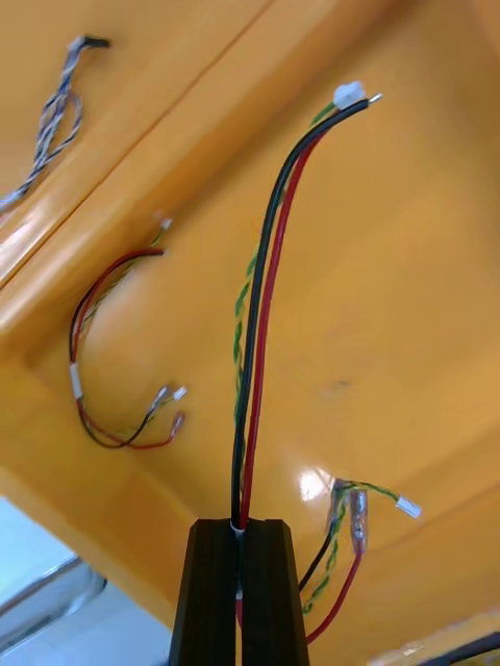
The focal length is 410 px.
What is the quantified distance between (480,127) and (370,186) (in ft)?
0.190

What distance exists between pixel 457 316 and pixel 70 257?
20.4 centimetres

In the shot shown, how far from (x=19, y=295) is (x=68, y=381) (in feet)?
0.324

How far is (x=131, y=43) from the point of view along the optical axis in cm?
19.6

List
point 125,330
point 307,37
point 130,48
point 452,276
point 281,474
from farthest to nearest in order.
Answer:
point 281,474 → point 125,330 → point 452,276 → point 130,48 → point 307,37

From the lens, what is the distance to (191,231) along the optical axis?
0.737 feet

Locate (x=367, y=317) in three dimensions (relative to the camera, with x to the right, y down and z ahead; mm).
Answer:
(72, -8, 235)

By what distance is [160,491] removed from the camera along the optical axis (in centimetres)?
28.5

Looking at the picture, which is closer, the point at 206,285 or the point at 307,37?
the point at 307,37

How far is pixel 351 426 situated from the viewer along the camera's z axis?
260mm

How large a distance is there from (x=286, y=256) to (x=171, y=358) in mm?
93

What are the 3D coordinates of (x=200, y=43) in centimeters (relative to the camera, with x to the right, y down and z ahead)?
(-1.4, -9.9, 13.9)

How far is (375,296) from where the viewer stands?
9.09 inches

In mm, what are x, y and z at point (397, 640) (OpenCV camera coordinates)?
(96, 189, 249)

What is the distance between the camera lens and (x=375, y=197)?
0.699ft

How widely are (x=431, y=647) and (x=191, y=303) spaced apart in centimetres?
24.4

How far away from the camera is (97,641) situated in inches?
14.14

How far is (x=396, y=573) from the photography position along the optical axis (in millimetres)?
277

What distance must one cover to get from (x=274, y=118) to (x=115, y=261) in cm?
11.1

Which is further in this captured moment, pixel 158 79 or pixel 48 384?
pixel 48 384

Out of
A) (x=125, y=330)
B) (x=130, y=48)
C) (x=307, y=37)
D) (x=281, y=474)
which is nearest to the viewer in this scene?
(x=307, y=37)

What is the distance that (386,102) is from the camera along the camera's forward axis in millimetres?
198

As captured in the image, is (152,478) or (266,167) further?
(152,478)
